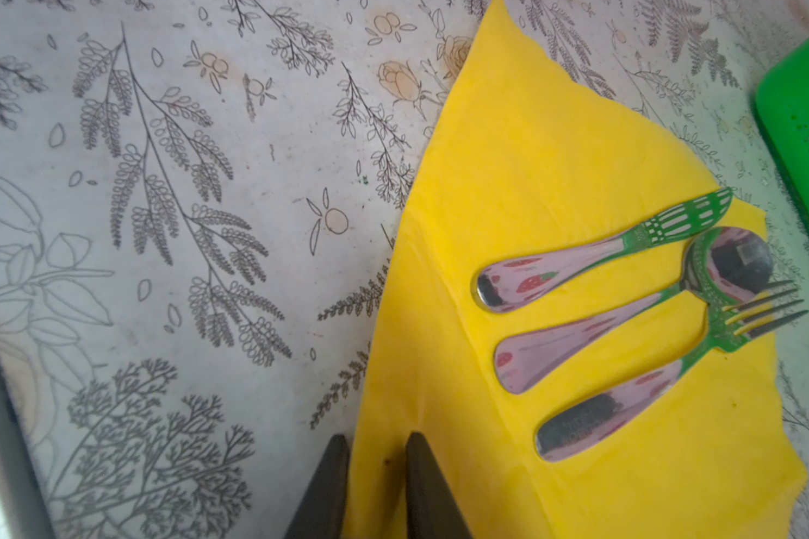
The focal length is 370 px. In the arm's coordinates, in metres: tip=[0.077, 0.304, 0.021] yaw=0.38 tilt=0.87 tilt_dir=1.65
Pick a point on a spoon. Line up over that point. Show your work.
Spoon: at (729, 264)
Going straight down, the gripper lands at: (361, 451)
Gap right in the picture ≈ 0.169 m
Gap up in the picture ≈ 0.065 m
Picture right, in the arm's axes = (cos(yaw), sin(yaw)) = (cos(0.38), sin(0.38)) = (0.929, 0.371)
Picture up, in the arm's axes = (-sin(yaw), cos(yaw)) = (-0.371, 0.929)
Move = gap right × picture right + gap up × picture up = 0.169 × (0.929, 0.371) + 0.065 × (-0.371, 0.929) = (0.133, 0.123) m
Target = tip + move = (0.077, 0.304) + (0.133, 0.123) = (0.210, 0.427) m
Length of the move = √(0.133² + 0.123²) = 0.181 m
Lined up before the move (within 0.02 m)? 0.181 ≥ 0.02, so no
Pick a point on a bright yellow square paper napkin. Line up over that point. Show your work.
Bright yellow square paper napkin: at (548, 167)
Going straight down, the gripper lands at: (361, 451)
Gap right in the picture ≈ 0.084 m
Gap up in the picture ≈ 0.101 m
Picture right, in the arm's axes = (cos(yaw), sin(yaw)) = (cos(0.38), sin(0.38)) = (0.929, 0.371)
Picture up, in the arm's axes = (-sin(yaw), cos(yaw)) = (-0.371, 0.929)
Move = gap right × picture right + gap up × picture up = 0.084 × (0.929, 0.371) + 0.101 × (-0.371, 0.929) = (0.041, 0.125) m
Target = tip + move = (0.077, 0.304) + (0.041, 0.125) = (0.118, 0.429) m
Length of the move = √(0.041² + 0.125²) = 0.132 m
Lined up before the move (within 0.02 m)? 0.132 ≥ 0.02, so no
